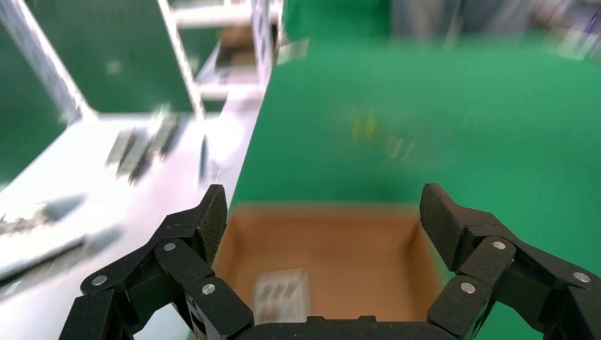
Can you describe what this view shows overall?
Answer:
Two black gripper fingers reach in from the bottom of a blurry view, with an open brown box between them on a green surface. A white surface on the left holds some grey and dark items, and a white frame stands behind it. Something grey is partly visible at the top edge.
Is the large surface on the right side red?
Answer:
No, it is green.
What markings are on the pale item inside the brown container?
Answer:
Blurry grey patches
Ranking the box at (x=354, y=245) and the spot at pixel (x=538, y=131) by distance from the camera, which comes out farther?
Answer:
spot at pixel (x=538, y=131)
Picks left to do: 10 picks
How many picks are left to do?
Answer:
There are 10 picks left to do.
